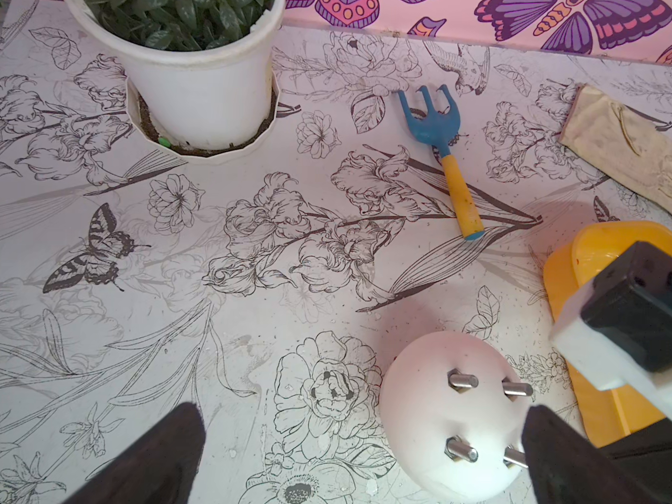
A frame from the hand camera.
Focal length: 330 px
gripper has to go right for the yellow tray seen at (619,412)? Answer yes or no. Yes
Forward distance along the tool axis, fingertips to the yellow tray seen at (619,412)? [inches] 5.4 in
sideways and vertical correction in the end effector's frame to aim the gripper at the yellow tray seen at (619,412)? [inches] 9.1 in right, 7.2 in down
